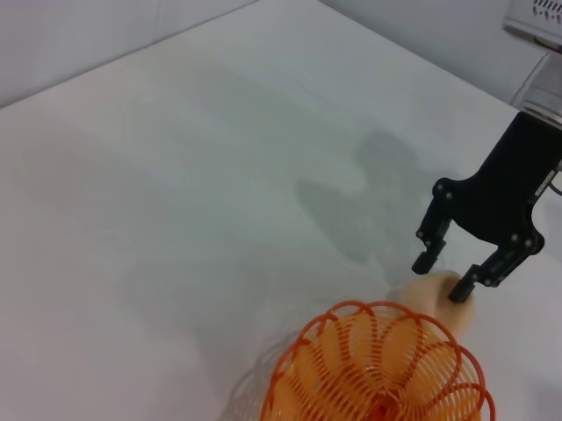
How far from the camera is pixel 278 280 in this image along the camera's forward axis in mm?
420

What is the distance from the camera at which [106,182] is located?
43.2 centimetres

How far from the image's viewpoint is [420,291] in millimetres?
433

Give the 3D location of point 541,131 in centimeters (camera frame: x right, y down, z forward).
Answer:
(16.1, -5.0, 32.8)

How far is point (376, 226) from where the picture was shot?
0.51 m

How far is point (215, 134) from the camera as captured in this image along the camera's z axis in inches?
20.65

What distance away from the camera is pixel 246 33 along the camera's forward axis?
694mm

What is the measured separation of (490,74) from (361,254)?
482 millimetres

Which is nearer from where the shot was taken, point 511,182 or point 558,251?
point 511,182

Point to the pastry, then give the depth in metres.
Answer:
(429,294), 0.432 metres

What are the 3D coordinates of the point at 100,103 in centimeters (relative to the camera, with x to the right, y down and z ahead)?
(-16.2, -10.2, 49.9)

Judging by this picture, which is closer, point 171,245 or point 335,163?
point 171,245

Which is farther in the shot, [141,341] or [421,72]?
[421,72]

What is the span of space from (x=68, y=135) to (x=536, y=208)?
0.51 m

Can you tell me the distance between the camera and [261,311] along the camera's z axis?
1.290 feet

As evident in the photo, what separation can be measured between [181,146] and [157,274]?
0.15 meters

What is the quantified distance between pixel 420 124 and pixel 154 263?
42.1 centimetres

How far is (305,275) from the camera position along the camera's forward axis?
43.2 centimetres
